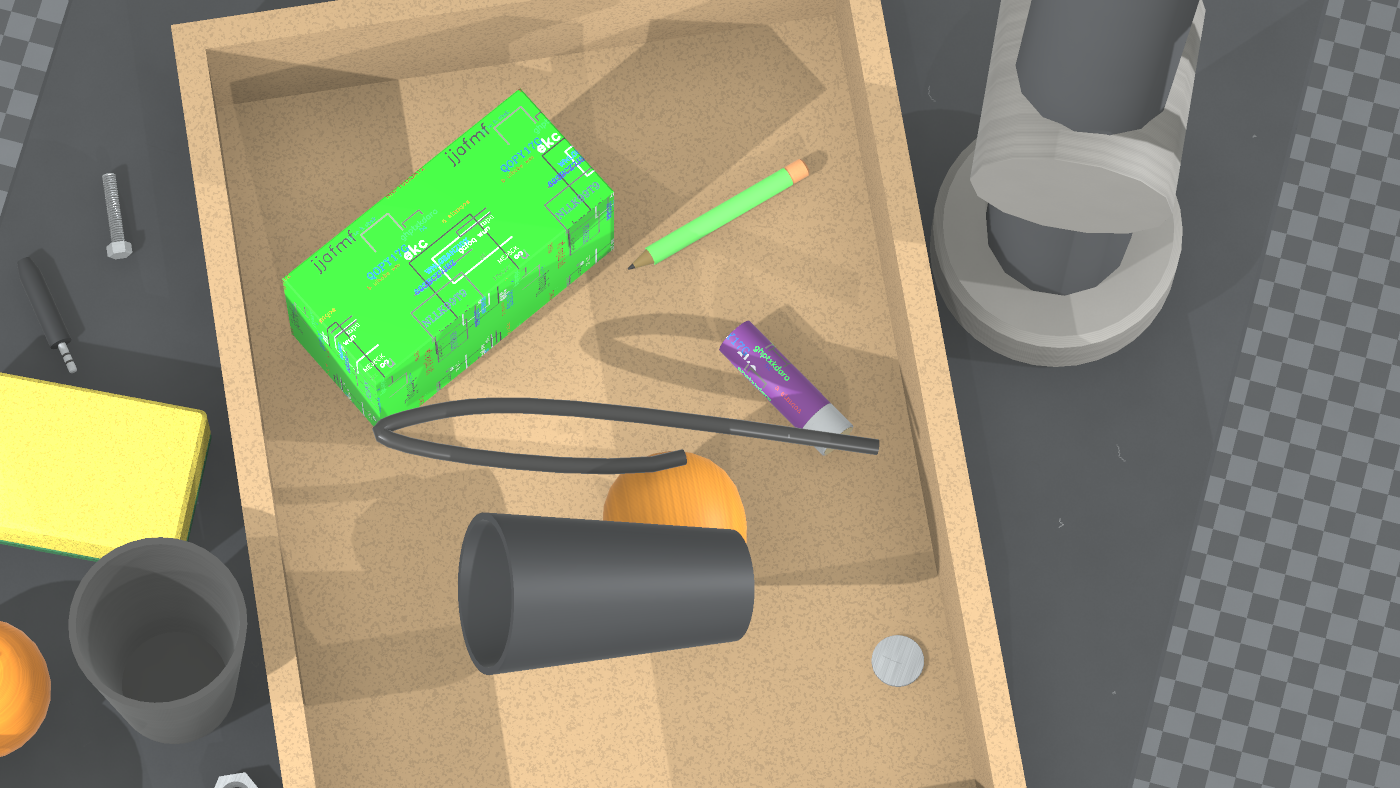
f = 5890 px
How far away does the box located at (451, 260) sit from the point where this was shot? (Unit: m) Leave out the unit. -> 2.47
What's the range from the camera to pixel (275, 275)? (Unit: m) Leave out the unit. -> 2.55
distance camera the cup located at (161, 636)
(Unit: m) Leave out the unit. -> 2.50
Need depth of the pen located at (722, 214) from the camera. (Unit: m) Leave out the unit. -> 2.55
